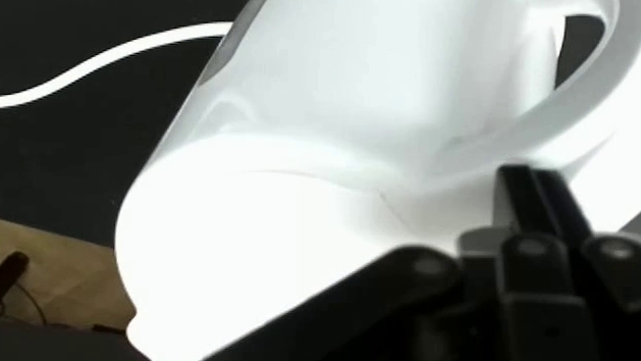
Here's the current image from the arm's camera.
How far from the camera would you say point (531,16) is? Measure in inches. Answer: About 10.0 in
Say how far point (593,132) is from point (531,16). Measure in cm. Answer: About 10.2 cm
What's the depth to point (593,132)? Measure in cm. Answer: About 16.5 cm
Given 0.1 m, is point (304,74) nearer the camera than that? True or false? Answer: False
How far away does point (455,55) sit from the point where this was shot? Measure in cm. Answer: About 21.7 cm
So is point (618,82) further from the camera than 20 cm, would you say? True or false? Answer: False
